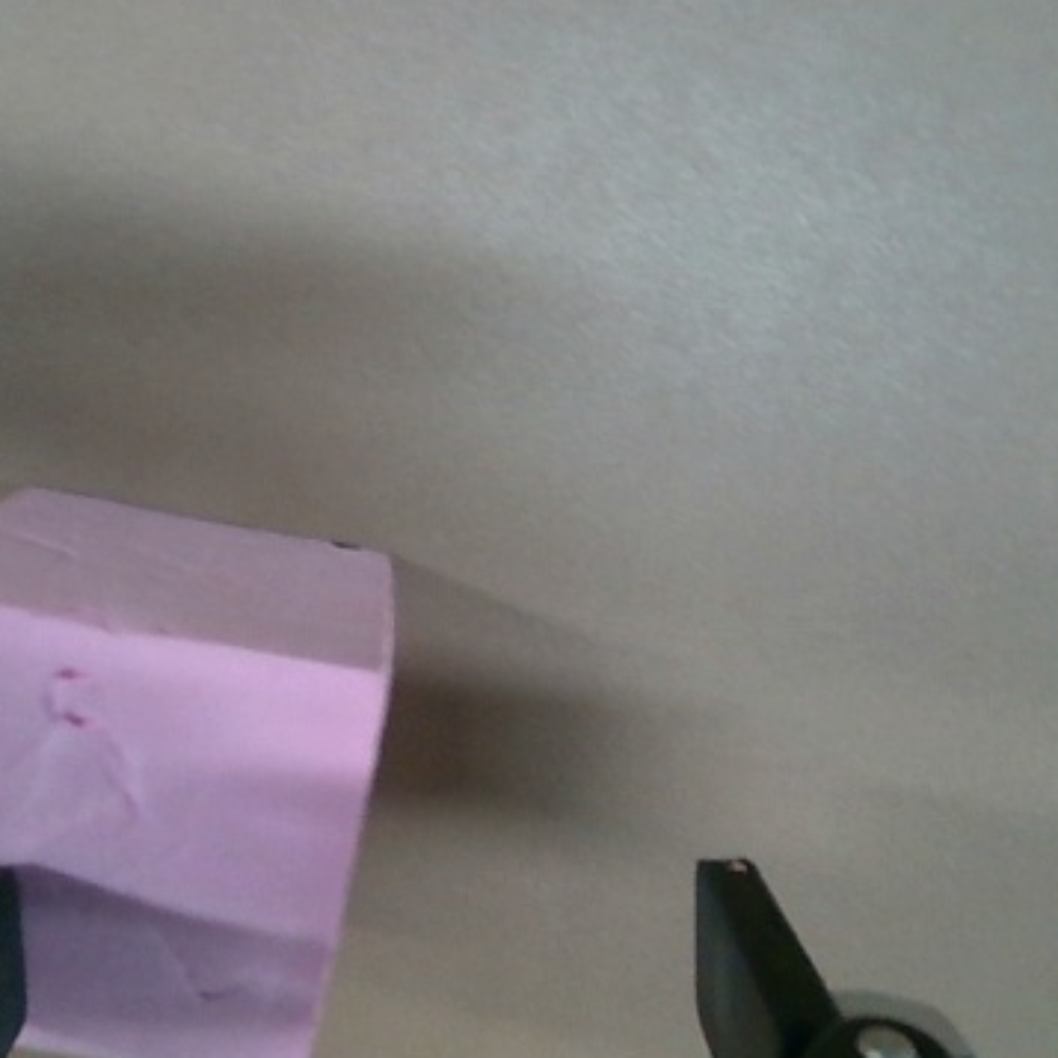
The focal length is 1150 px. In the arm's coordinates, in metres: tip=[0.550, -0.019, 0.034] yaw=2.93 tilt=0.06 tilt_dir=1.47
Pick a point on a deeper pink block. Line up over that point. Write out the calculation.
Deeper pink block: pixel (122, 706)
Going straight down, the gripper lands at: (361, 878)
Gap right in the image ≈ -0.028 m
Gap up in the image ≈ 0.034 m
Image right, in the arm's axes = (cos(yaw), sin(yaw)) = (cos(2.93), sin(2.93)) = (-0.978, 0.210)
Image up, in the arm's axes = (-sin(yaw), cos(yaw)) = (-0.210, -0.978)
Move = gap right × image right + gap up × image up = -0.028 × (-0.978, 0.210) + 0.034 × (-0.210, -0.978) = (0.020, -0.039) m
New position = tip + move = (0.550, -0.019) + (0.020, -0.039) = (0.570, -0.058) m
Length of the move = √(0.020² + (-0.039)²) = 0.044 m
Lined up to begin with (within 0.02 m)? 0.044 ≥ 0.02, so no
